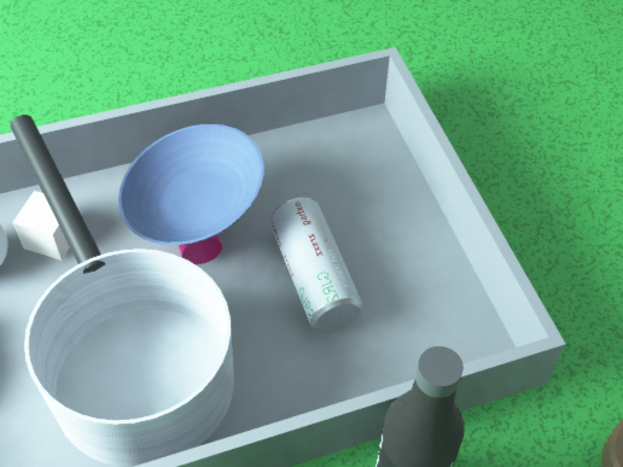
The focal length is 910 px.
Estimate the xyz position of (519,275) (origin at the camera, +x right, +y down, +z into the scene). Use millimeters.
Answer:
(192, 39, 828)

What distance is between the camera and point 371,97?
1.045 meters

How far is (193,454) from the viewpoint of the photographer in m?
0.719

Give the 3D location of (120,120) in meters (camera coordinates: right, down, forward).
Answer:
(-0.197, -0.116, 0.946)

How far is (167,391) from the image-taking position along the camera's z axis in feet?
2.716

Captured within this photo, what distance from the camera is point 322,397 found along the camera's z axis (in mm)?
830

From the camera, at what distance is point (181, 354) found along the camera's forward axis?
852mm

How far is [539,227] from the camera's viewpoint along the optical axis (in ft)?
3.141

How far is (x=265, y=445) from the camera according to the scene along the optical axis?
0.739 metres

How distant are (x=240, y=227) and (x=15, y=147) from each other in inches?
9.43

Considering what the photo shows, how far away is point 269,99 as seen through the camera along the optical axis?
99.4 cm

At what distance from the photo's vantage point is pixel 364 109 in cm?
105.4

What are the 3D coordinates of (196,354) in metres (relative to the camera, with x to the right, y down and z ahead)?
(-0.109, 0.114, 0.852)

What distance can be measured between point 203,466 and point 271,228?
295 millimetres
